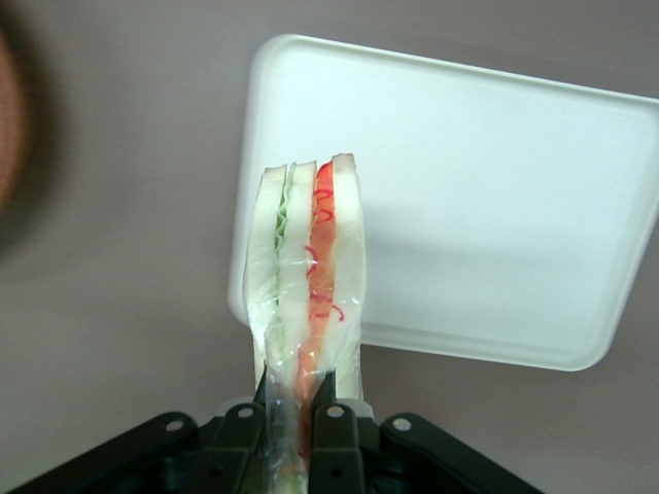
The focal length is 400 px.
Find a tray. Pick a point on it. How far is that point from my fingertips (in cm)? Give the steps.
Where the fingertips would meet: pixel (302, 380), depth ≈ 16.3 cm
Tray: pixel (494, 206), depth ≈ 37.4 cm
Ahead = object depth - fingertip depth = 37.4 - 16.3 = 21.1 cm
Right of the fingertips ≈ 16.4 cm
Down from the fingertips ≈ -9.6 cm
Distance = sqrt(ahead^2 + right^2 + down^2) = sqrt(21.1^2 + 16.4^2 + (-9.6)^2) = 28.4 cm
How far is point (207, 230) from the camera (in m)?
0.38
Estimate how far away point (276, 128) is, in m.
0.35
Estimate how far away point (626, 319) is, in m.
0.40
